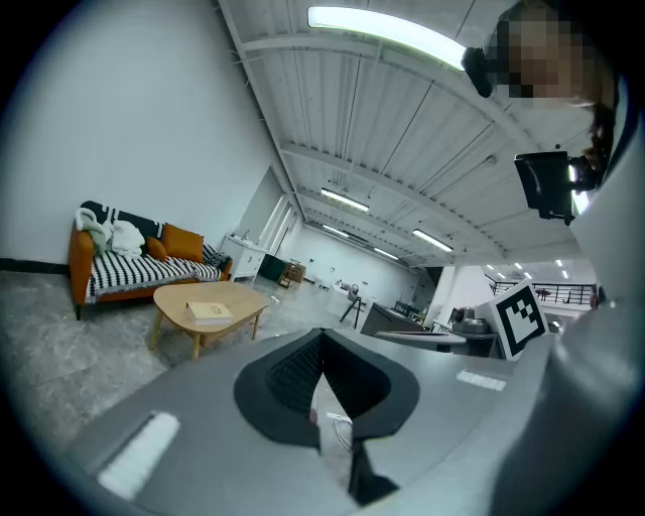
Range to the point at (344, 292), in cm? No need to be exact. Estimated at 358 cm.
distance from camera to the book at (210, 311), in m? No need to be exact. It's 0.67 m away.
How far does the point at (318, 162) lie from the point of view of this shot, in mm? It's 2503 mm away.
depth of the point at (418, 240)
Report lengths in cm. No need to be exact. 403 cm or so.
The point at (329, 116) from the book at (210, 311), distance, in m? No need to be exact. I get 2.51 m.
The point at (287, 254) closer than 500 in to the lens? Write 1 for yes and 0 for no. 1
